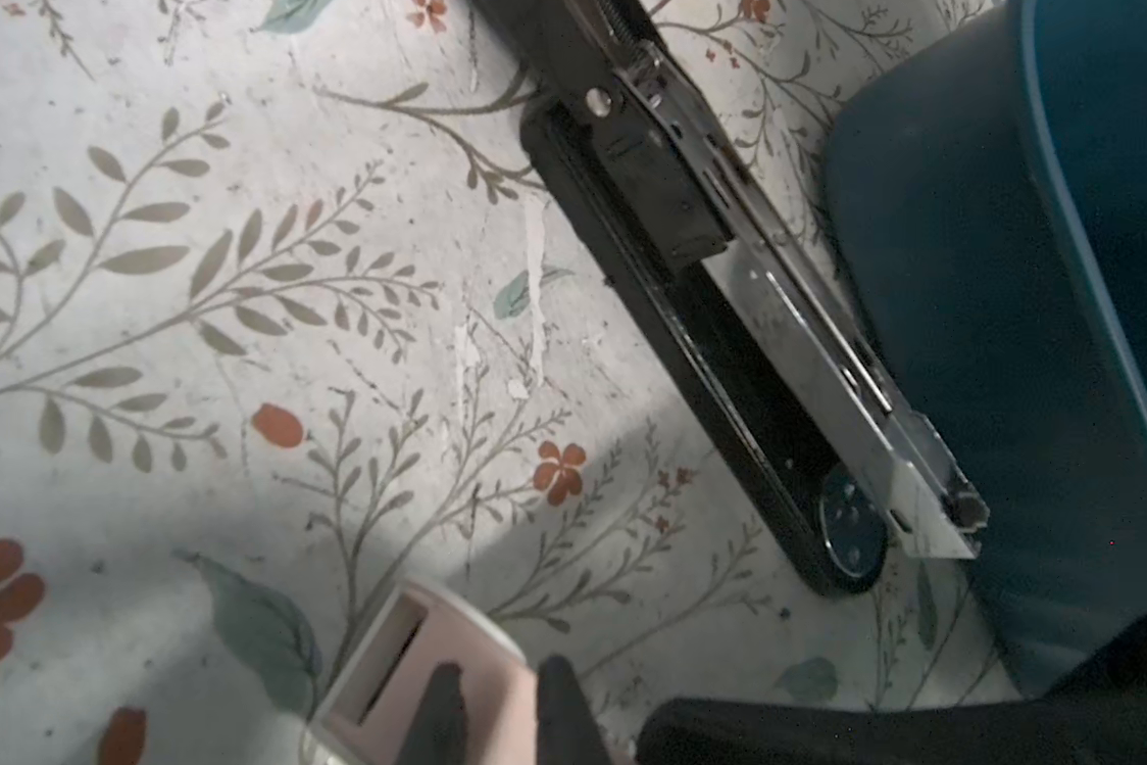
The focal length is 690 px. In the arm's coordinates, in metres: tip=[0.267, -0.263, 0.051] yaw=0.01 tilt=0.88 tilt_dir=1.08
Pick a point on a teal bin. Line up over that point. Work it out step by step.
Teal bin: pixel (1052, 247)
Spot straight below the gripper: (477, 696)
Gap right in the image ≈ 0.148 m
Gap up in the image ≈ 0.083 m
Image right, in the arm's axes = (cos(yaw), sin(yaw)) = (cos(0.01), sin(0.01)) = (1.000, 0.010)
Image up, in the arm's axes = (-sin(yaw), cos(yaw)) = (-0.010, 1.000)
Move = gap right × image right + gap up × image up = 0.148 × (1.000, 0.010) + 0.083 × (-0.010, 1.000) = (0.147, 0.084) m
Target = tip + move = (0.267, -0.263) + (0.147, 0.084) = (0.414, -0.179) m
Length of the move = √(0.147² + 0.084²) = 0.169 m
Lined up already (within 0.02 m)? 0.169 ≥ 0.02, so no
